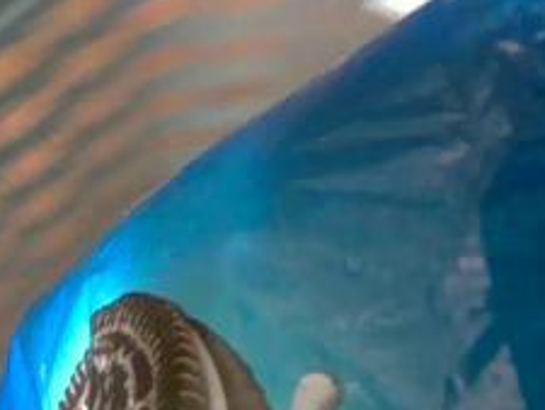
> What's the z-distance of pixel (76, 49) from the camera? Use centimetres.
Depth: 27.7 centimetres.
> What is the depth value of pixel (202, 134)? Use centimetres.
It's about 34.7 centimetres away.
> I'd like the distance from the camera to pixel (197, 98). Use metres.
Roughly 0.332 metres.
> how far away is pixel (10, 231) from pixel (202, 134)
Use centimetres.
Roughly 9.8 centimetres.
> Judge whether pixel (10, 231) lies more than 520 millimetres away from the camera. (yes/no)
No.
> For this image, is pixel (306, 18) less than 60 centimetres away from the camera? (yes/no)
Yes.
